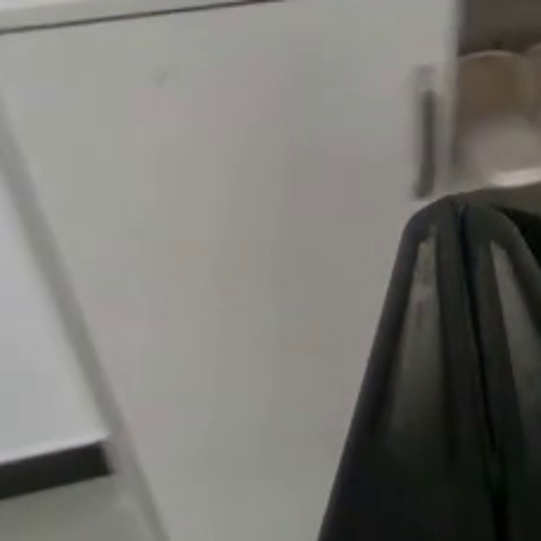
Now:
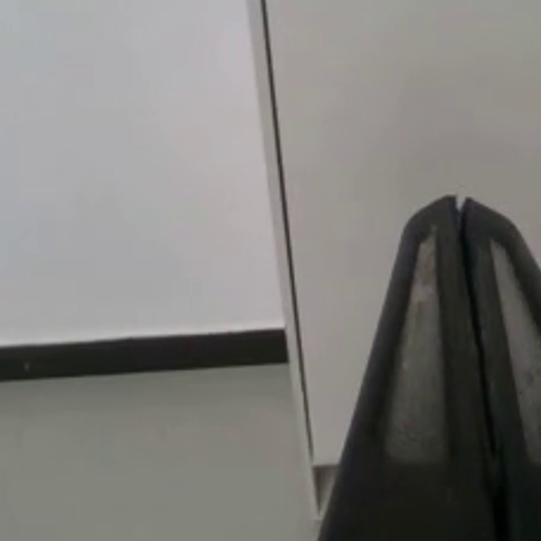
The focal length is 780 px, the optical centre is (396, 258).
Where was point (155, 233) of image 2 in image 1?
out of view
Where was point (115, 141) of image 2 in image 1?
out of view
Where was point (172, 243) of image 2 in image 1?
[2, 358]
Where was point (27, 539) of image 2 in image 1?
out of view
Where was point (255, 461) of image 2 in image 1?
out of view
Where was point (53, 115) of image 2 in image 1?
out of view
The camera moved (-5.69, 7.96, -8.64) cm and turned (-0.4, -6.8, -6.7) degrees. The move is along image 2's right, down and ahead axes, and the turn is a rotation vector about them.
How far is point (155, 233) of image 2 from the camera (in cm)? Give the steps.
Match in image 1: out of view, so can't triangulate
Depth by eye ≈ 98.7 cm
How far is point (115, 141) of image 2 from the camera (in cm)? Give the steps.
Match in image 1: out of view, so can't triangulate
Depth by eye ≈ 89.1 cm
